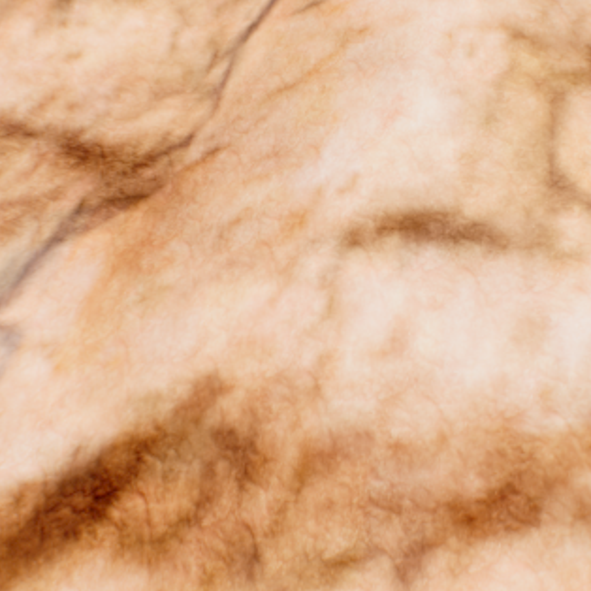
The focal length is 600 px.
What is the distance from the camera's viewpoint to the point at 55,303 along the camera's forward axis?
2491 millimetres

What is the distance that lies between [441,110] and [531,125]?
14.0 inches

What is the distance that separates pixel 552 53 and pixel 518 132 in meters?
0.44

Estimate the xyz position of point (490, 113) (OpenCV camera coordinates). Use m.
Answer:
(0.74, -0.69, 2.15)

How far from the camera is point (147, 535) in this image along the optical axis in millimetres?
1936

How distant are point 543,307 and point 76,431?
1584mm

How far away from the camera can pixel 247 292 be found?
2.19 meters

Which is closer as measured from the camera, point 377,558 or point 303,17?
point 377,558

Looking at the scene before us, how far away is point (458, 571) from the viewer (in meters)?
1.71

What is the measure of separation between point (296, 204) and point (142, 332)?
28.3 inches

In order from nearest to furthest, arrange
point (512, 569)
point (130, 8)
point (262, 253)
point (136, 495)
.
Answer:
point (512, 569), point (136, 495), point (262, 253), point (130, 8)

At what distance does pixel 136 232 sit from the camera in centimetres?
260

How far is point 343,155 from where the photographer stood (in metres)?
2.22

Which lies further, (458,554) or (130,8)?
(130,8)

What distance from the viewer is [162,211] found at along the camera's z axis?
2635 millimetres

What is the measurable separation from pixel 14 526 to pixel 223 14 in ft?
8.09

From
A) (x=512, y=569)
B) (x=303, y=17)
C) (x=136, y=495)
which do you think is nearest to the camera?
(x=512, y=569)

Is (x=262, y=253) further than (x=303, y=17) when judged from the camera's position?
No

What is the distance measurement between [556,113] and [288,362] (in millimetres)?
1376

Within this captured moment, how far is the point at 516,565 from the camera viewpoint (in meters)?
1.71

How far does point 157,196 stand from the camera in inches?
106

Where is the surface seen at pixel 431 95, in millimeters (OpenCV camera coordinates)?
(519, -766, 2170)

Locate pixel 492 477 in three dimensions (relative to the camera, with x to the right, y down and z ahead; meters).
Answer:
(0.58, 0.53, 1.78)
